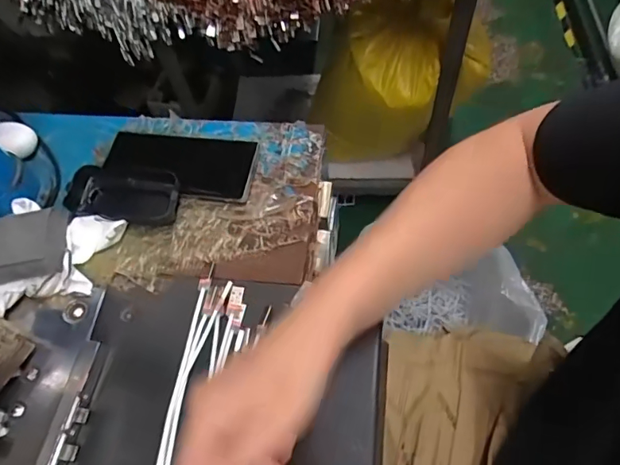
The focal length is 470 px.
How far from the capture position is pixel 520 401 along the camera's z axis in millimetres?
493

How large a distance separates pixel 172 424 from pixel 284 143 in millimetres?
289

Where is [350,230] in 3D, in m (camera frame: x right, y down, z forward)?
(0.114, -0.004, 1.311)

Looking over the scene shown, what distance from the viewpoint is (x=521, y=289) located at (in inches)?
32.15

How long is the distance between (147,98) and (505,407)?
1476 mm

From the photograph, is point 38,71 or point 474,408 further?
point 38,71

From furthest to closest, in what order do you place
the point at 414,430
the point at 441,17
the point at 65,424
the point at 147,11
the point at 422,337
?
the point at 441,17 → the point at 147,11 → the point at 422,337 → the point at 414,430 → the point at 65,424

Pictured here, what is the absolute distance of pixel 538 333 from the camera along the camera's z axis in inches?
31.96

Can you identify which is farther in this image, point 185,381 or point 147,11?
point 147,11

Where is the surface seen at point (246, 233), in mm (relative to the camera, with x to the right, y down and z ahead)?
(-62, 1, 462)

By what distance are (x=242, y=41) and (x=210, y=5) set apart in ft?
0.209

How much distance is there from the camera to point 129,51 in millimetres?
738

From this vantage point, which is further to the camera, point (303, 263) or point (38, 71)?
point (38, 71)

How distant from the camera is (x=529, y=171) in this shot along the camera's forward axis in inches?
13.89

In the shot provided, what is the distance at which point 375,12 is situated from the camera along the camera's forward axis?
0.919 metres

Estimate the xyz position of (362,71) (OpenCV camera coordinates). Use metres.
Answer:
(0.105, -0.322, 0.951)

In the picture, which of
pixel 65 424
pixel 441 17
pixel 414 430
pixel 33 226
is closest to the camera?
pixel 65 424

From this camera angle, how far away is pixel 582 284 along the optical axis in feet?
4.211

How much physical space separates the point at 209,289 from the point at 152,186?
129 mm

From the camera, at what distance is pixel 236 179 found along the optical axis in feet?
1.645

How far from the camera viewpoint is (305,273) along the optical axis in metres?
0.440

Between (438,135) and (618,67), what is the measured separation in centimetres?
53.1

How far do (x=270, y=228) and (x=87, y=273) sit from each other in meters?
0.179
